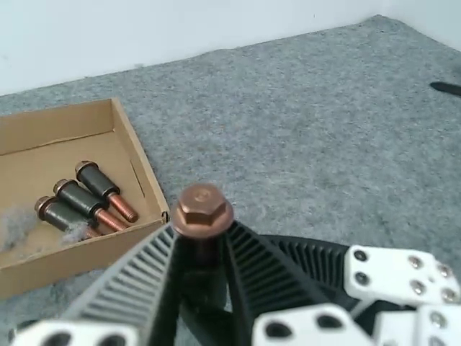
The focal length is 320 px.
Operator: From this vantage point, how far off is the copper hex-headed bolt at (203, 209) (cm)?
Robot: 11.2
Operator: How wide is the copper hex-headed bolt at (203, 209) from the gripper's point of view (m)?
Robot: 0.020
